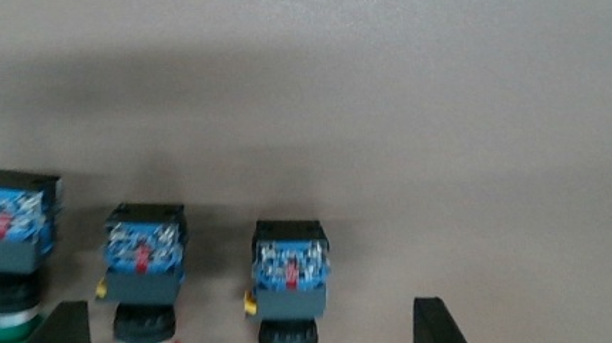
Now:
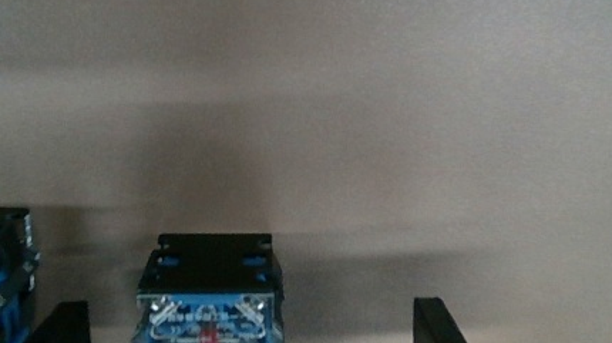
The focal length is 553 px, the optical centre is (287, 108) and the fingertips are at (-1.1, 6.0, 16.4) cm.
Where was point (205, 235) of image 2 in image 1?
[282, 219]
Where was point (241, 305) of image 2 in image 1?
[309, 249]
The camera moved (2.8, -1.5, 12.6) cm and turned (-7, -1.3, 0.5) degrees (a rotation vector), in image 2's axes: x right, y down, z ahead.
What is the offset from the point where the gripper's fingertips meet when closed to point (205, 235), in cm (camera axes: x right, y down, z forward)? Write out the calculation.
Match in image 1: (282, 219)
Lens distortion: small
Corrected for the turn = (282, 219) rotated by (7, 1.3, -0.5) degrees = (295, 150)
Disparity in x = 295 - 205 = 90 px
Pixels from centre = 295 - 287 = 8 px
Depth = (focal length * move right - pixels from centre * move ahead) / disparity = (553 * 2.8 - 8 * 12.6) / 90 = (1548.4 - 100.8) / 90 = 1447.6 / 90 = 16.1 cm
Right of the camera = (x - centre x) * depth / focal length = (205 - 287) * 16.1 / 553 = -2.4 cm
Down from the camera = (y - centre y) * depth / focal length = (235 - 108) * 16.1 / 553 = 3.7 cm
Offset = (right, down, depth) - fingertips = (-2.4, 3.7, 16.1) - (-1.1, 6.0, 16.4) = (-1.3, -2.3, -0.3) cm
Between the fingers? no
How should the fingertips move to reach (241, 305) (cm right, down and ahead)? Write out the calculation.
Match in image 1: (309, 249)
Lens distortion: small
Corrected for the turn = (309, 249) rotated by (7, 1.3, -0.5) degrees = (322, 179)
Disparity in y = 179 - 305 = -126 px
Pixels from centre = 179 - 108 = 71 px
Depth = (focal length * move down - pixels from centre * move ahead) / disparity = (553 * (-1.5) - 71 * 12.6) / (-126) = (-829.5 - 894.6) / (-126) = -1724.1 / (-126) = 13.7 cm
Right of the camera = (x - centre x) * depth / focal length = (241 - 287) * 13.7 / 553 = -1.1 cm
Down from the camera = (y - centre y) * depth / focal length = (305 - 108) * 13.7 / 553 = 4.9 cm
Offset = (right, down, depth) - fingertips = (-1.1, 4.9, 13.7) - (-1.1, 6.0, 16.4) = (0.0, -1.1, -2.7) cm
Between the fingers? maybe
